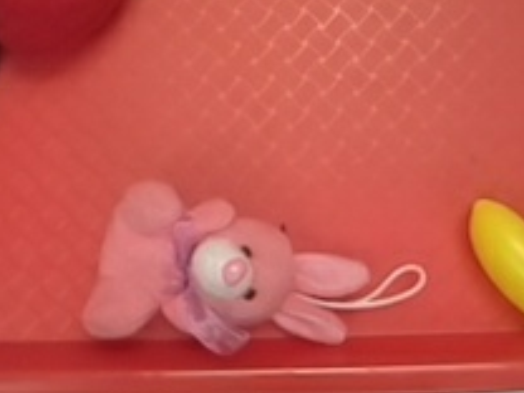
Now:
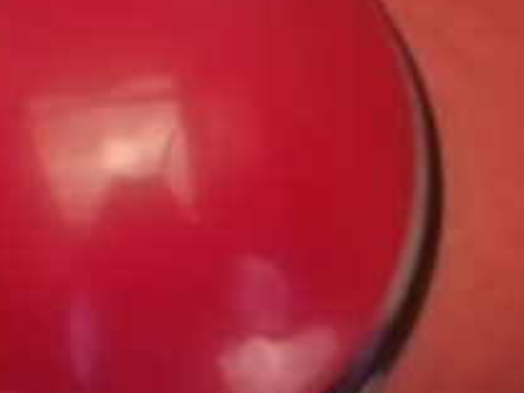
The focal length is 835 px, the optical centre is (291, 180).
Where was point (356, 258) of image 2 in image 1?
out of view
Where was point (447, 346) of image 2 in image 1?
out of view
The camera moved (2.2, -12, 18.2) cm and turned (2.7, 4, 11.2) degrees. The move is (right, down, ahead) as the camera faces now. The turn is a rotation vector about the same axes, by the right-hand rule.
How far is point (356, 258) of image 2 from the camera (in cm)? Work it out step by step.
Same point in image 1: out of view, so can't triangulate
Depth by eye ~ 8.7 cm
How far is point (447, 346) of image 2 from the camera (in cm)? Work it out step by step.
Same point in image 1: out of view, so can't triangulate
Depth by eye ~ 12.1 cm
